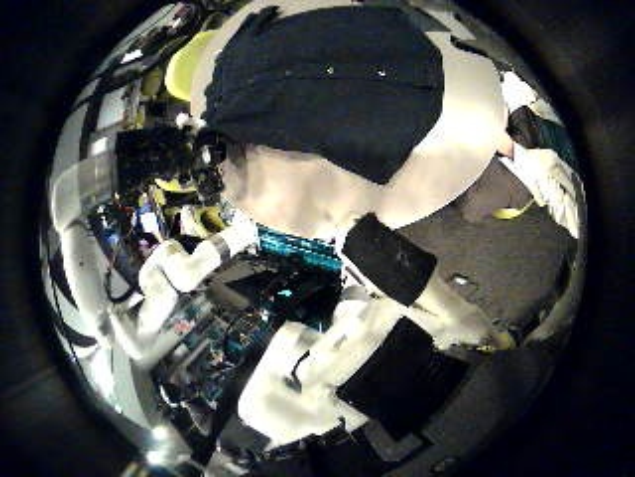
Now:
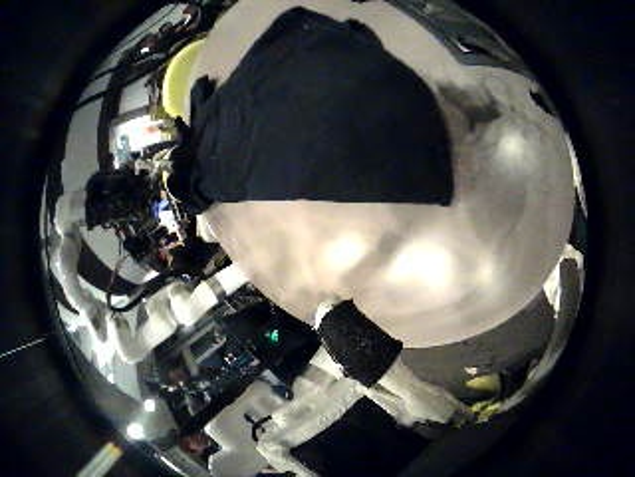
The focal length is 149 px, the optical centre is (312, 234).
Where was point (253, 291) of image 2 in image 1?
[254, 254]
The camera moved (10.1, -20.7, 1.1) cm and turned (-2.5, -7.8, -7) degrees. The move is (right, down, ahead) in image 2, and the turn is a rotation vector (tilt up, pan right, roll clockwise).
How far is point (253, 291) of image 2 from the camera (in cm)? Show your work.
Match in image 1: (254, 254)
Lens distortion: small
Corrected for the turn = (254, 254) rotated by (2.5, 7.8, 7) degrees = (275, 241)
Parallax in y = 241 - 291 = -50 px
Pixels from centre = 241 - 234 = 7 px
Depth = (focal length · move down - pixels from centre · move ahead) / parallax = (149 · (-20.7) - 7 · 1.1) / (-50) = (-3084.3 - 7.7) / (-50) = -3092 / (-50) = 61.8 cm
